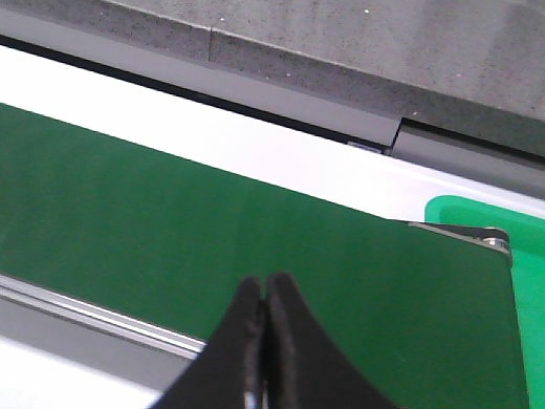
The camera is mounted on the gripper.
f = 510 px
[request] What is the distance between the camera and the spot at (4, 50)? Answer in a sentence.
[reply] Its depth is about 0.592 metres.
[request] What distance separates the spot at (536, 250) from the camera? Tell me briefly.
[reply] About 0.493 metres from the camera.
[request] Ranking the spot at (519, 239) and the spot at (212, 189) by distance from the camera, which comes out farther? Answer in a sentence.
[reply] The spot at (519, 239) is more distant.
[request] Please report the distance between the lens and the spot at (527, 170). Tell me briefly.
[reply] Depth: 0.561 metres.
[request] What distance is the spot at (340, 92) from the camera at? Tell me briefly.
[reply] Close to 0.539 metres.
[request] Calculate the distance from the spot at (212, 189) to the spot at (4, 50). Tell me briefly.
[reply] 0.374 metres or so.
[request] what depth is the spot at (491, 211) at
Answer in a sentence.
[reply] That's 0.490 metres.
